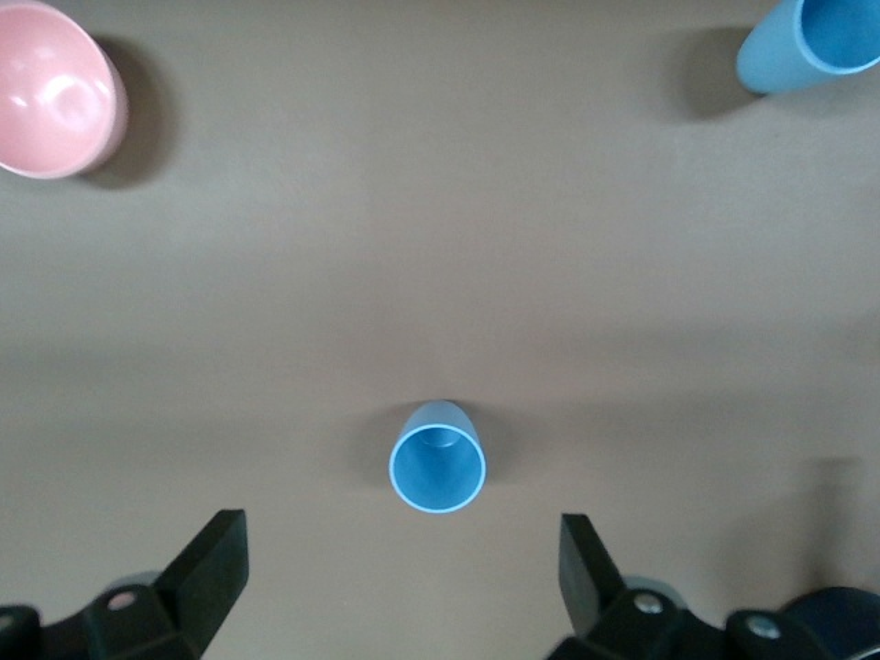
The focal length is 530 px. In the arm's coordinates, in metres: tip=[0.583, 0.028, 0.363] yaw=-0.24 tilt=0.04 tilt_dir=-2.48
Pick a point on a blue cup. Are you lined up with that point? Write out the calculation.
Blue cup: at (437, 461)
Going straight down, the gripper lands at: (438, 338)
Offset right in the picture ≈ -0.001 m
Offset up in the picture ≈ -0.115 m
Picture right, in the arm's axes = (cos(yaw), sin(yaw)) = (cos(-0.24), sin(-0.24)) = (0.971, -0.238)
Picture up, in the arm's axes = (-sin(yaw), cos(yaw)) = (0.238, 0.971)
Move = offset right · picture right + offset up · picture up = -0.001 · (0.971, -0.238) + (-0.115) · (0.238, 0.971) = (-0.028, -0.111) m
New position = tip + move = (0.583, 0.028) + (-0.028, -0.111) = (0.555, -0.083) m
Distance to move = √((-0.028)² + (-0.111)²) = 0.114 m
Lined up (within 0.02 m)? 0.114 ≥ 0.02, so no
